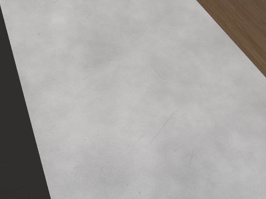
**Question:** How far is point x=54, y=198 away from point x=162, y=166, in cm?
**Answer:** ~8.9 cm

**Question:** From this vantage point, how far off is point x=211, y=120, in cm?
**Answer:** ~24.8 cm

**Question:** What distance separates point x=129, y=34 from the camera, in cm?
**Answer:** ~27.4 cm

